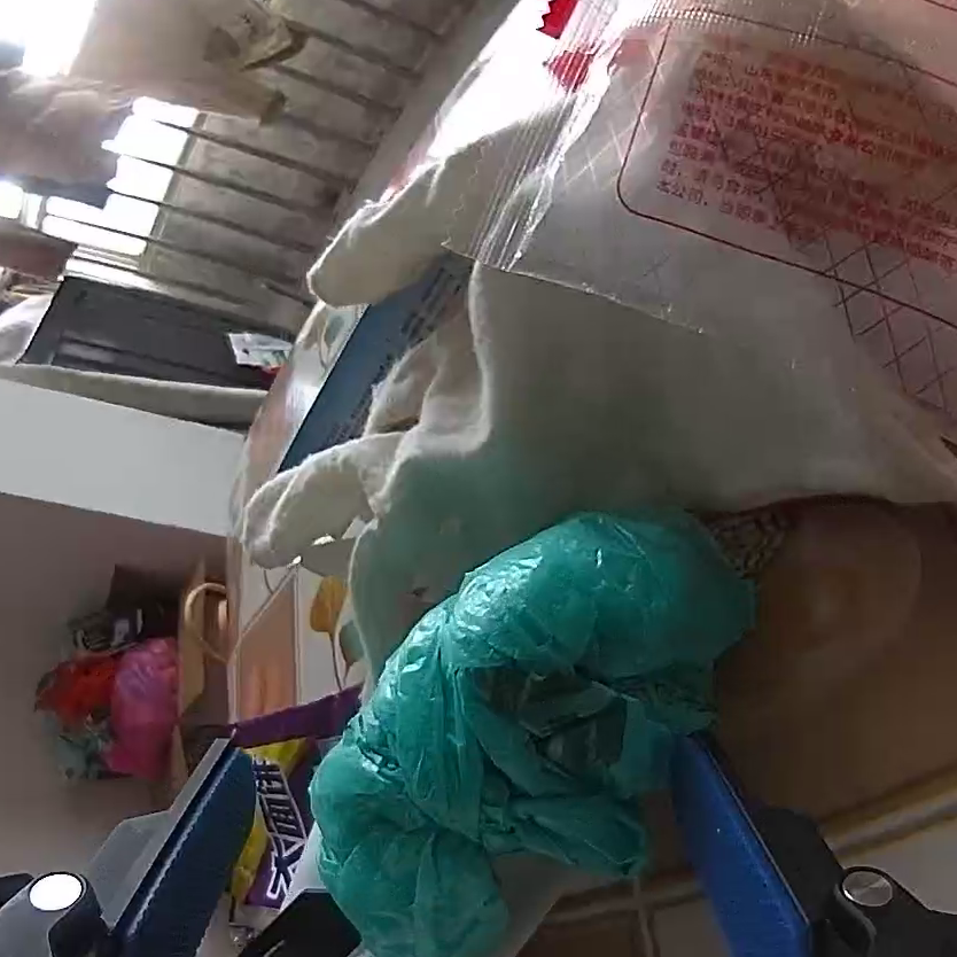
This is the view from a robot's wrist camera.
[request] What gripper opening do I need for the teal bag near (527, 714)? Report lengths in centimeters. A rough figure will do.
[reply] Best guess: 7cm.
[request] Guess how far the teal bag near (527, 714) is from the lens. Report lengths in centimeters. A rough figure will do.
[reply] It's about 14cm away.
